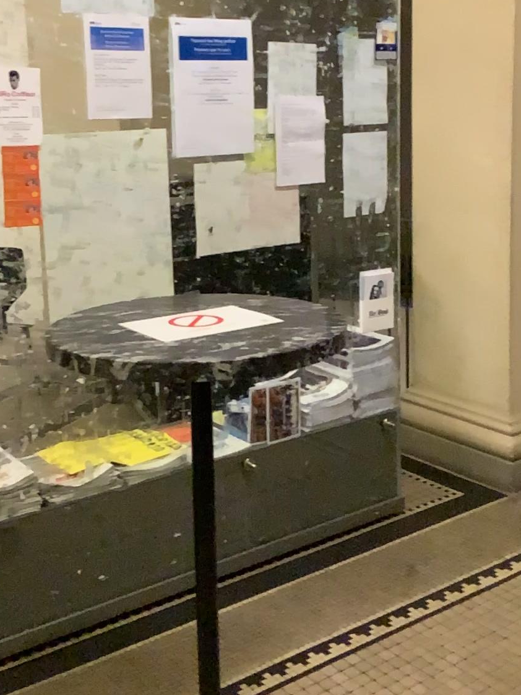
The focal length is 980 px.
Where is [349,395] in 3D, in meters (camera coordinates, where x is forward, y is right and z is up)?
(3.65, 0.33, -0.17)

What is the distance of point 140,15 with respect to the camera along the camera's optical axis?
2.83 metres

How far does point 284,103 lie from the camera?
320cm

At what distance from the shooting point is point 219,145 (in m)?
3.09

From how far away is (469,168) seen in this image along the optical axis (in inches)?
157

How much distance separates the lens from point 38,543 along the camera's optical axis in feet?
9.82

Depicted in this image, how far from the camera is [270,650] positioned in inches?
115

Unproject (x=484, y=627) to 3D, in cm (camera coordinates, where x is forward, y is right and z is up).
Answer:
(304, 67, -83)

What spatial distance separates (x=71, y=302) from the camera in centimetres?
288

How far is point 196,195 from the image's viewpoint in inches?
122

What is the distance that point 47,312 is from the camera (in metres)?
2.85

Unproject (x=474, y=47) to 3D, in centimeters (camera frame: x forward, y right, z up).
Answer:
(383, 86, 120)

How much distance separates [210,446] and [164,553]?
39cm

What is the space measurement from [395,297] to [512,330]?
54 cm

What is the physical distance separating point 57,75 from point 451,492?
2315 mm
